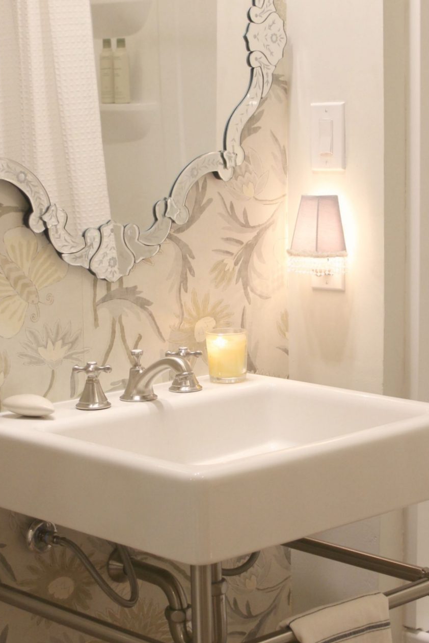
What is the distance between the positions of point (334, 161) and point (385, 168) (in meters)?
0.12

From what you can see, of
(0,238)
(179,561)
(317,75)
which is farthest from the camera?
(317,75)

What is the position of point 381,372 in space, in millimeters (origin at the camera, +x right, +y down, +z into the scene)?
(310, 94, 2083)

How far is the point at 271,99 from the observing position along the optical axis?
2.19 m

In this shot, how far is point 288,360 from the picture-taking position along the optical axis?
2294 mm

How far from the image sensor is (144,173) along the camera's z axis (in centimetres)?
199

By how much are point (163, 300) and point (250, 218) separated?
263 millimetres

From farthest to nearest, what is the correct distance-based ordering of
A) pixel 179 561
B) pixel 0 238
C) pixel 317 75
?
pixel 317 75 → pixel 0 238 → pixel 179 561

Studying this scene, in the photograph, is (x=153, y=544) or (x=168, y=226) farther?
(x=168, y=226)

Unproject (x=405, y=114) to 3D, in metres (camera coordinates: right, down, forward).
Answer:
(0.35, -0.38, 2.07)

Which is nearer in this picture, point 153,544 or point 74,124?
point 153,544

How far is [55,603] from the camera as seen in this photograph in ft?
6.16

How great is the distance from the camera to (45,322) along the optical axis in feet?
6.20

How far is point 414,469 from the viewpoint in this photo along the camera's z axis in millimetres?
1698

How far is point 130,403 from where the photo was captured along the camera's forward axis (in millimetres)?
1895

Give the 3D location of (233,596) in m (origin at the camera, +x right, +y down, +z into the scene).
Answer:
(0.04, 0.54, 2.21)

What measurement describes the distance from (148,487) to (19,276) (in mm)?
530

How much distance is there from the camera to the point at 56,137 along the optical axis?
1.86 m

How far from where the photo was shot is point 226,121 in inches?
83.0

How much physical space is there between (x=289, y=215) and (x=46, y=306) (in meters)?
0.59

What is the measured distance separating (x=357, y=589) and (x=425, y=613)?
0.14 meters

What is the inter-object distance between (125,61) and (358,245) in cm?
55

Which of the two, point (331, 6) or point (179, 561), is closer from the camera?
point (179, 561)
